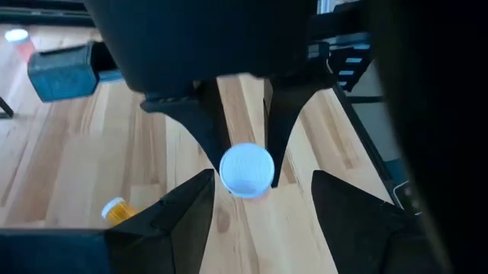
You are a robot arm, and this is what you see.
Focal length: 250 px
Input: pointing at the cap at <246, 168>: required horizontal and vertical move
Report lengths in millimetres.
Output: Left 10 millimeters, then up 2 millimeters.
